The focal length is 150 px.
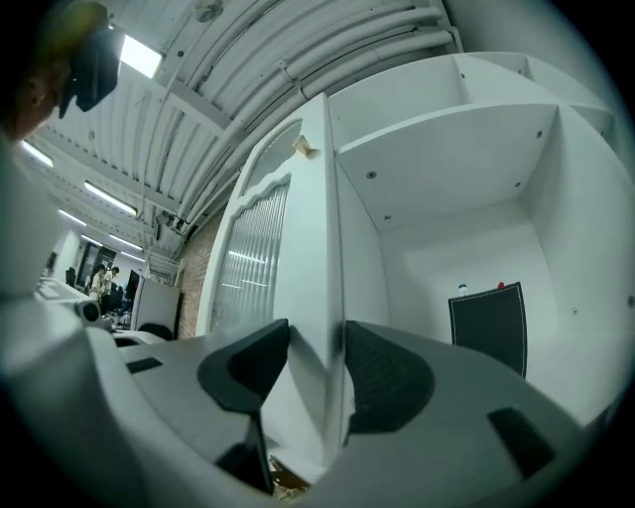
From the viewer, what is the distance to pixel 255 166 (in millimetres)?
355

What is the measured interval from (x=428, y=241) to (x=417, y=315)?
0.161 m

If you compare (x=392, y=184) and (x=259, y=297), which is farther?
(x=392, y=184)

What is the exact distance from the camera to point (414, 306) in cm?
27.1

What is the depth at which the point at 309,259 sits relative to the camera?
0.385 feet

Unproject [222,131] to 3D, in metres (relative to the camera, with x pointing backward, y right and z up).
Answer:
(-0.969, -0.824, 1.035)

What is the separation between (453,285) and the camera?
0.767ft

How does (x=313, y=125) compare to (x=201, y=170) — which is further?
(x=201, y=170)

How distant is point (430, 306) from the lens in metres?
0.251

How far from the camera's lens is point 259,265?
0.165 metres

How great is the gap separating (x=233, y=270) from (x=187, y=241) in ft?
12.174

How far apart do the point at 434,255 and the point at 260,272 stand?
33.5cm

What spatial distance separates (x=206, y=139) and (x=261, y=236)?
192.1 cm

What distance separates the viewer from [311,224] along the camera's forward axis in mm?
126

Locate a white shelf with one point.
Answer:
(446, 130)

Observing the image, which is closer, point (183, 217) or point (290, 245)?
point (290, 245)

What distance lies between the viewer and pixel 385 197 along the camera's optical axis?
0.257 m

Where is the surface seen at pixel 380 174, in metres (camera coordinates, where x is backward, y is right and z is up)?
(-0.211, 0.099, 0.120)
